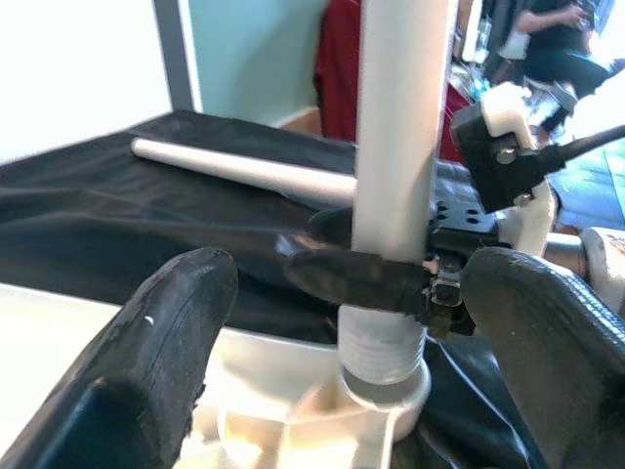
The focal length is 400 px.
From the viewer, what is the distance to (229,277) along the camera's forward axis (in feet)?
0.316

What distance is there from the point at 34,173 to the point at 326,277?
1.691ft

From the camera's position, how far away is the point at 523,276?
7.7cm

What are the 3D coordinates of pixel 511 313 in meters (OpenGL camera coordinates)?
(0.040, -0.017, -0.082)

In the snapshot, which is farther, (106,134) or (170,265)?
(106,134)

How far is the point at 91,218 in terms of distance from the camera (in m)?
0.422

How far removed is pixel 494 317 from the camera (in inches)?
3.38

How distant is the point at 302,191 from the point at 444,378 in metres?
0.261

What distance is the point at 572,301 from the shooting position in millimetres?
67

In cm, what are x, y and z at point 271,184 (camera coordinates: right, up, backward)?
(-5.3, 5.8, -47.4)

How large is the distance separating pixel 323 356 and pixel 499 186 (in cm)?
14.9

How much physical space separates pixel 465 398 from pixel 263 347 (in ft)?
0.465

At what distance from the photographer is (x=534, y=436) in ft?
0.235

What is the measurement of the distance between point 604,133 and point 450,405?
0.189 meters

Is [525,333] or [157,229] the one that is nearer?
[525,333]

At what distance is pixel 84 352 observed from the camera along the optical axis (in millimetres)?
60

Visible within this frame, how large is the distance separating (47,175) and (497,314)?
0.594 m

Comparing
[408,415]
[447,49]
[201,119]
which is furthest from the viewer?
[201,119]

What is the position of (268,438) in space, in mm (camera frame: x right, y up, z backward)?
(-28, -118, -226)

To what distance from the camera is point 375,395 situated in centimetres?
23.8

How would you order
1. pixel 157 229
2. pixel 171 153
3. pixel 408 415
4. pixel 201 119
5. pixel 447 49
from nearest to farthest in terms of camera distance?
pixel 447 49 < pixel 408 415 < pixel 157 229 < pixel 171 153 < pixel 201 119

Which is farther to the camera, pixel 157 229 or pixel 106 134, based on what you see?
pixel 106 134

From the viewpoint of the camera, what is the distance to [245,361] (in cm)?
25.8
